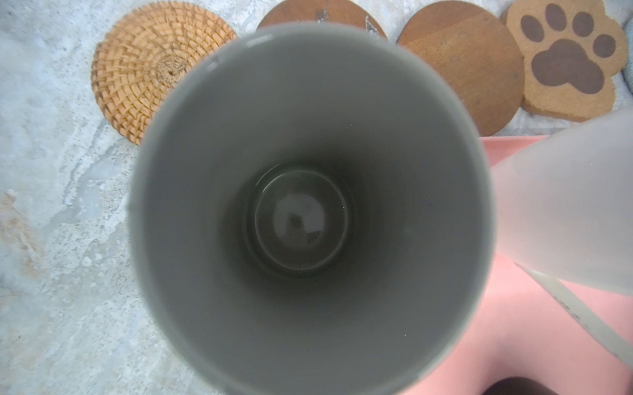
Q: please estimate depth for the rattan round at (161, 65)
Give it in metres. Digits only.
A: 0.159
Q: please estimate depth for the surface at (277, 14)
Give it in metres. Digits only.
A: 0.163
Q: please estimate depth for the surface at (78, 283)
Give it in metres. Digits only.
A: 0.148
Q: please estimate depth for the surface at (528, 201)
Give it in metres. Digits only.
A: 0.113
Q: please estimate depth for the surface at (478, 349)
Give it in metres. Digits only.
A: 0.165
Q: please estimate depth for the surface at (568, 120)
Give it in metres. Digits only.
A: 0.192
